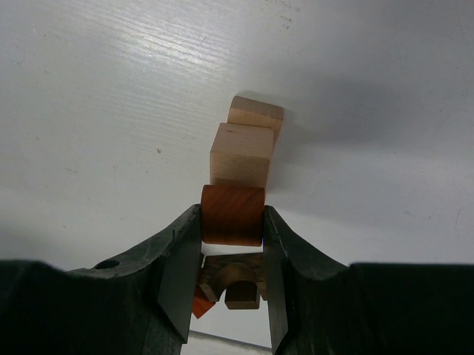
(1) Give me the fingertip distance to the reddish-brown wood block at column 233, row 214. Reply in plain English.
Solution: roughly 0.4 inches
